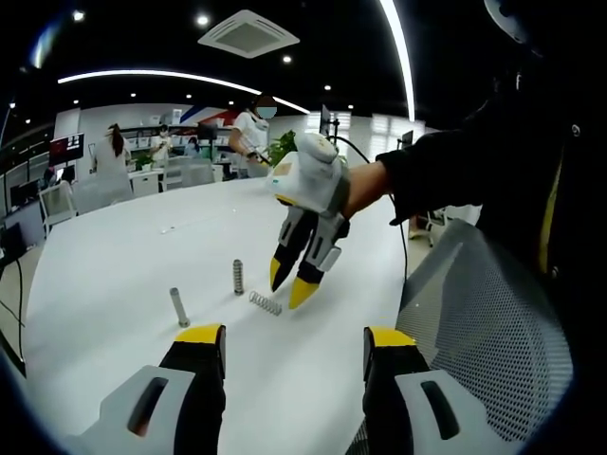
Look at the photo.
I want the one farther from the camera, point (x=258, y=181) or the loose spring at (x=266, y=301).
point (x=258, y=181)
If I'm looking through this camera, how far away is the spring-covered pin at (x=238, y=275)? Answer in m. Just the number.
0.291
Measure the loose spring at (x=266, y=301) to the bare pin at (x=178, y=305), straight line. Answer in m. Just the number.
0.130
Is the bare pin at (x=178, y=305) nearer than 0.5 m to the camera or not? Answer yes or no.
yes
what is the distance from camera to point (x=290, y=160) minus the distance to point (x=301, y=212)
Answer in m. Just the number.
-0.056
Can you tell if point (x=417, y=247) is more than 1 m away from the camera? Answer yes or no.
yes
